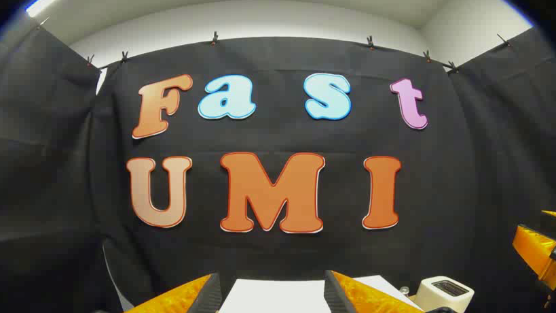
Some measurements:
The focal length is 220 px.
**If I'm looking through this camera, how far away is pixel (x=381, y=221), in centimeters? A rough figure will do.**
About 71 centimeters from the camera.

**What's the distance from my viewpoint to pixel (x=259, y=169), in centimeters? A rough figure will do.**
I'd say 74 centimeters.

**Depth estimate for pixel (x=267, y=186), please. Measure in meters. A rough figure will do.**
0.73 meters or so.

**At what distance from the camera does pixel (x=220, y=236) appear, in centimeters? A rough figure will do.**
Roughly 70 centimeters from the viewpoint.

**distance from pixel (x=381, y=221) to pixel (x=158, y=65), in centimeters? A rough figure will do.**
My estimate is 124 centimeters.

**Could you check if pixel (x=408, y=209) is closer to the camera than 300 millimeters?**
No

